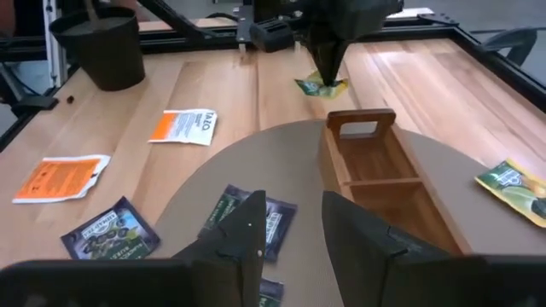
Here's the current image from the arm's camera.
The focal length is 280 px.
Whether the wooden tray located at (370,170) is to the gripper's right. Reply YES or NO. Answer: YES
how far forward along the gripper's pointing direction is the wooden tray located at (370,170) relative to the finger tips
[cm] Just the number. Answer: 17.9
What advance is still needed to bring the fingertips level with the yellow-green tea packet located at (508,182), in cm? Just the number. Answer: 16.1
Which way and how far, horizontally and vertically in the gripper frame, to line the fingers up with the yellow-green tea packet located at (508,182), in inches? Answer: right by 9.2, down by 2.8
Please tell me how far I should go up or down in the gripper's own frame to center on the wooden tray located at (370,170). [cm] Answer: down by 6.7
